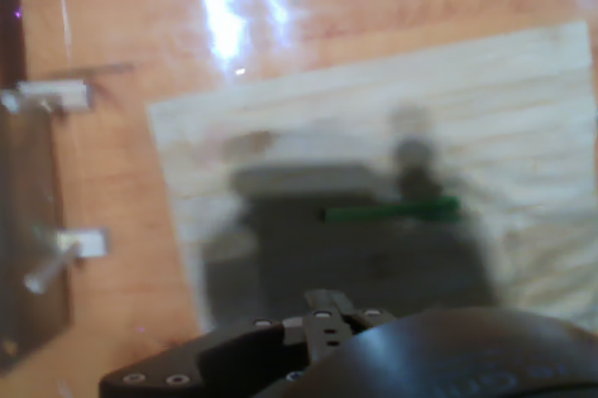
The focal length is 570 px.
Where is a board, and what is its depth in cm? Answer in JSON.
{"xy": [458, 119], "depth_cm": 43.1}
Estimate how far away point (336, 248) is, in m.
0.45
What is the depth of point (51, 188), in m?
0.45
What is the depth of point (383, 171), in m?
0.44
